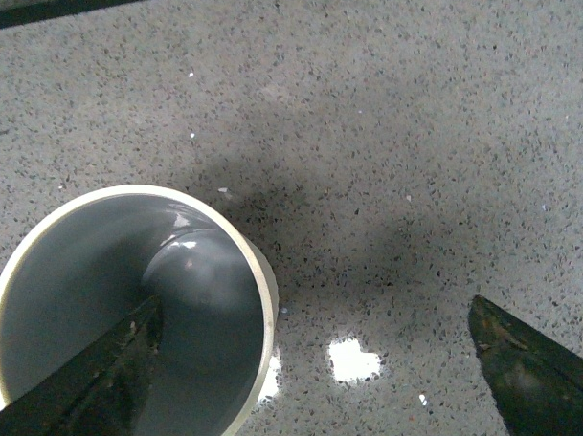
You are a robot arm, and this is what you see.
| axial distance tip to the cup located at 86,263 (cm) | 3 |
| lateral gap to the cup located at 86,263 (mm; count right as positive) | -77 |
